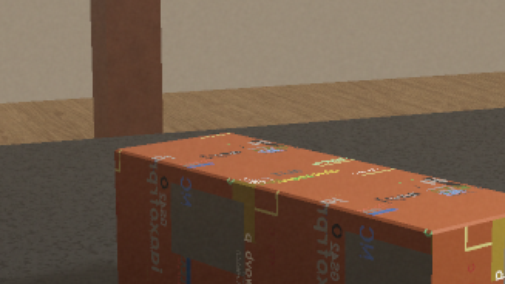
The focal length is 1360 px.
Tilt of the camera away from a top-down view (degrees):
79°
